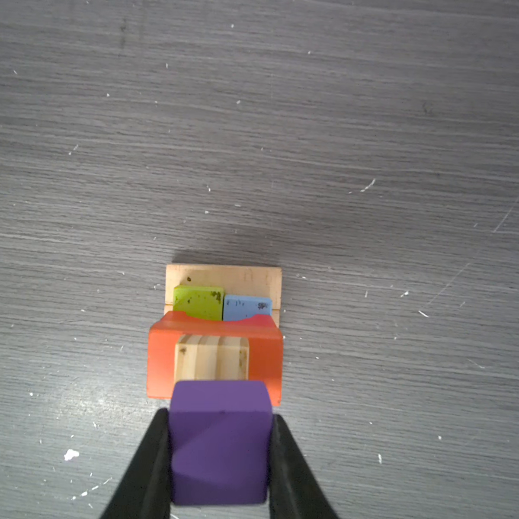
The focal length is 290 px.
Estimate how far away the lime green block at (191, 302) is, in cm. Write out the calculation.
Real size: about 3.0 cm
Opposite edges: (173, 301), (223, 304)
Apparent size = sqrt((223 - 173)^2 + (304 - 301)^2) = 50 px
Depth = focal length * real size / apparent size = 290 * 3.0 / 50 = 17.4 cm
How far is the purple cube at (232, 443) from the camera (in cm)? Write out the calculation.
Real size: about 2.6 cm
Opposite edges: (171, 443), (268, 443)
Apparent size = 268 - 171 = 97 px
Depth = focal length * real size / apparent size = 290 * 2.6 / 97 = 7.8 cm
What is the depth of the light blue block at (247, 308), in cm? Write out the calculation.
Real size: about 2.8 cm
Opposite edges: (223, 307), (271, 310)
Apparent size = sqrt((271 - 223)^2 + (310 - 307)^2) = 48 px
Depth = focal length * real size / apparent size = 290 * 2.8 / 48 = 16.9 cm
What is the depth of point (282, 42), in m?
0.190
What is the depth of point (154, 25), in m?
0.194
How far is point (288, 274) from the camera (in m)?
0.197
